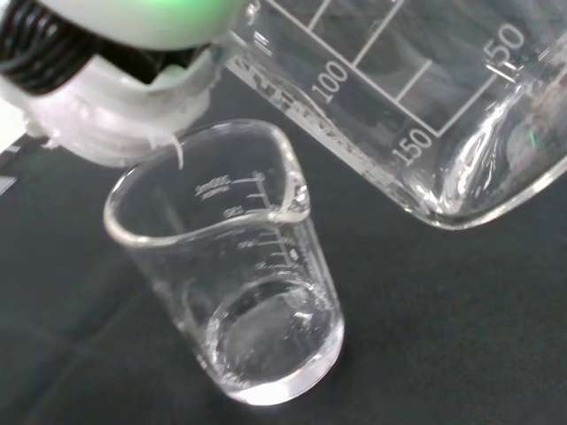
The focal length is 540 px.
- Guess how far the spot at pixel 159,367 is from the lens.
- About 25.6 centimetres from the camera.
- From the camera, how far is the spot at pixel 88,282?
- It's 32.1 centimetres away.
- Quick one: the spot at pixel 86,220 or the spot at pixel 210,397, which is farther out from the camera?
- Probably the spot at pixel 86,220.
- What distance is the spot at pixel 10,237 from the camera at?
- Approximately 38.3 centimetres.
